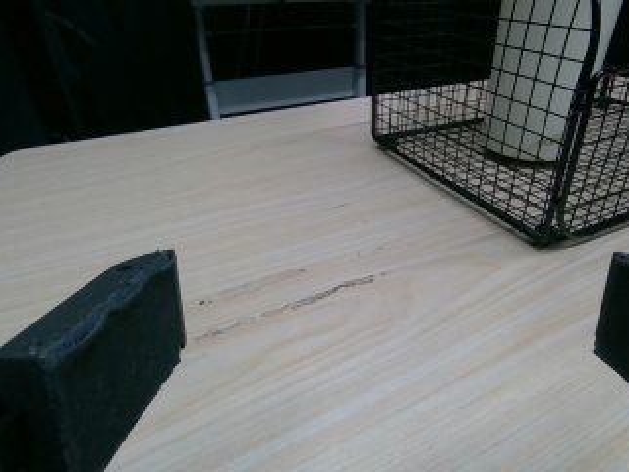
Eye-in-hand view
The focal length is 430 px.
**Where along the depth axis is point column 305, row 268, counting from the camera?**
25.1 centimetres

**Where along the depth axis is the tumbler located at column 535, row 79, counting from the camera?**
29.6 centimetres

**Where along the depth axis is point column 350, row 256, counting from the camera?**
25.8 centimetres

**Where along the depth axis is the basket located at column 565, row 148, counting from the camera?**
21.1 centimetres

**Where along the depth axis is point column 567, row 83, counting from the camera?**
30.9 centimetres

